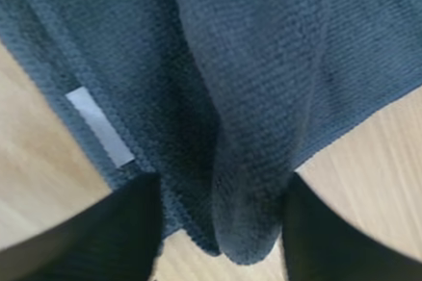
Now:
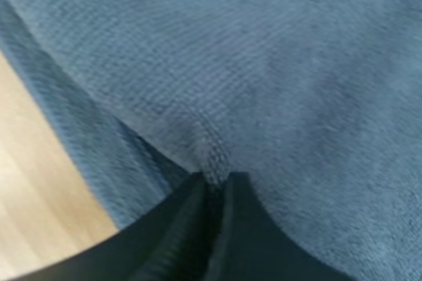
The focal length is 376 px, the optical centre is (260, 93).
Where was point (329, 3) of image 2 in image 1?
out of view
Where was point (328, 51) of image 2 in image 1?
out of view
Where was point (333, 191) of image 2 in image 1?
out of view
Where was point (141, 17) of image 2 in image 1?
out of view
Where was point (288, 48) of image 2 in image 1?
out of view
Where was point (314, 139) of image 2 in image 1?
out of view
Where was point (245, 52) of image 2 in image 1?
out of view
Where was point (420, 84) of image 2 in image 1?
out of view
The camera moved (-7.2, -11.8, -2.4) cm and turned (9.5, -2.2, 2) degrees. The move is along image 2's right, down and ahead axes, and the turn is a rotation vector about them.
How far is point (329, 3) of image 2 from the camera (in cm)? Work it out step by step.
In image 1: out of view, so can't triangulate
Depth by eye ≈ 14.5 cm
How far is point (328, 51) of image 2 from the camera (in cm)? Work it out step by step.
In image 1: out of view, so can't triangulate
Depth by eye ≈ 14.4 cm
